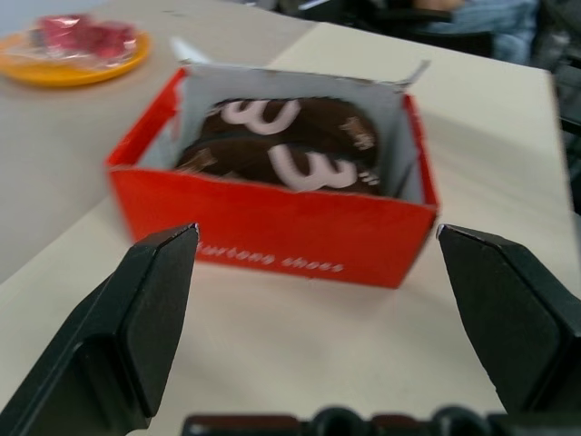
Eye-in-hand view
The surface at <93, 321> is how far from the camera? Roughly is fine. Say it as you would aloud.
Six centimetres.
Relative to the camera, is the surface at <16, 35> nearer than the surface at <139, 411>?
No.
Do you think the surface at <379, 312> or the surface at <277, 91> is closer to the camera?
The surface at <379, 312>.
